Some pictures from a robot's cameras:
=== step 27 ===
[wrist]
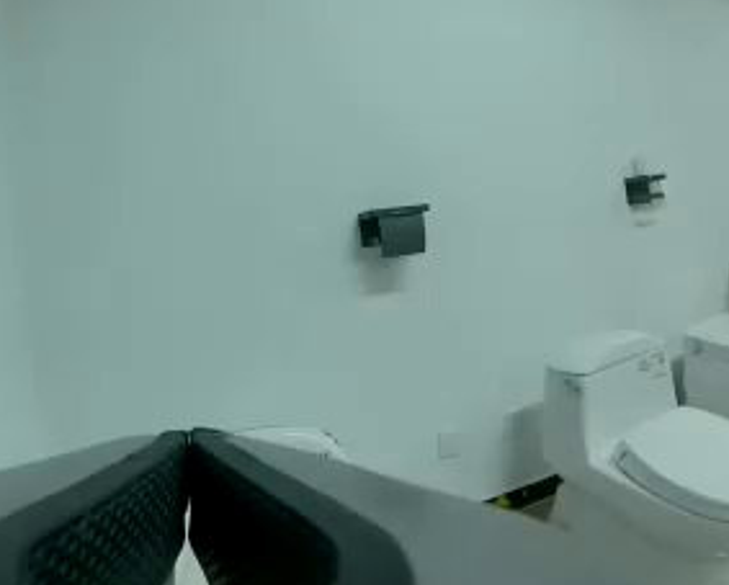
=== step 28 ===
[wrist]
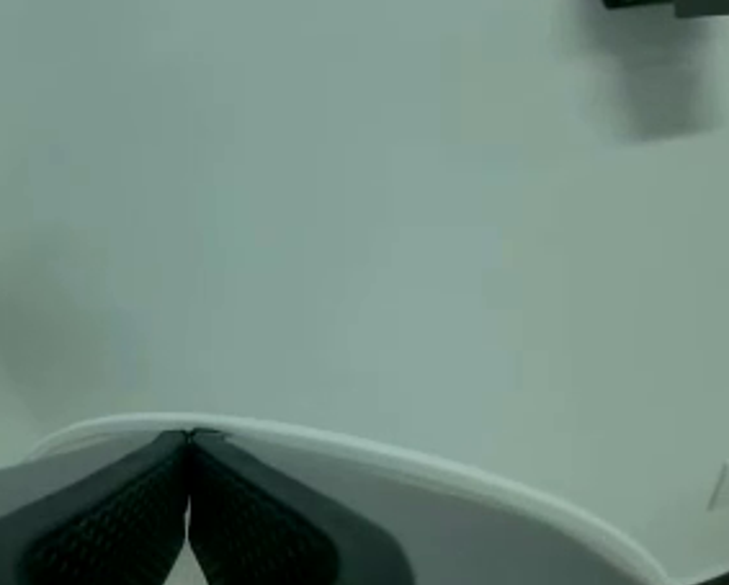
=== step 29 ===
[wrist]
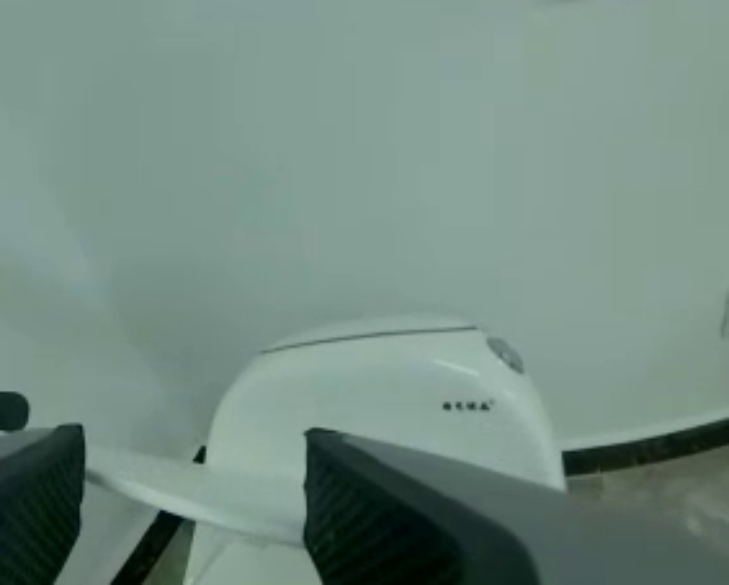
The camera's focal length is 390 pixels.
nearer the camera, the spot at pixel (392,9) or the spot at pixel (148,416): the spot at pixel (392,9)
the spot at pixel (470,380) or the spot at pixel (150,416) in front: the spot at pixel (470,380)
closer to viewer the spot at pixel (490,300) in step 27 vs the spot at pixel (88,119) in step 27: the spot at pixel (88,119) in step 27
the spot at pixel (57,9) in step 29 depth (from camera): 17.2 inches
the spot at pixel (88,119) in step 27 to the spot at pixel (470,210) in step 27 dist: 49.0 inches
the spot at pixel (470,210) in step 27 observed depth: 51.1 inches
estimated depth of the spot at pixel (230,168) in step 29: 23.6 inches
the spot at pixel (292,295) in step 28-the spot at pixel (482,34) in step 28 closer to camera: the spot at pixel (482,34) in step 28
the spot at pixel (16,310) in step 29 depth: 23.8 inches
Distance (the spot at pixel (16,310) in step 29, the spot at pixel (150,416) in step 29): 19.0 inches
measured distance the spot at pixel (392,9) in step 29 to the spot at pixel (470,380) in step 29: 17.5 inches
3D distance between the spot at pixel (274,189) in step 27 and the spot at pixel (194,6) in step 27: 26.9 inches
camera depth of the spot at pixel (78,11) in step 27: 32.7 inches
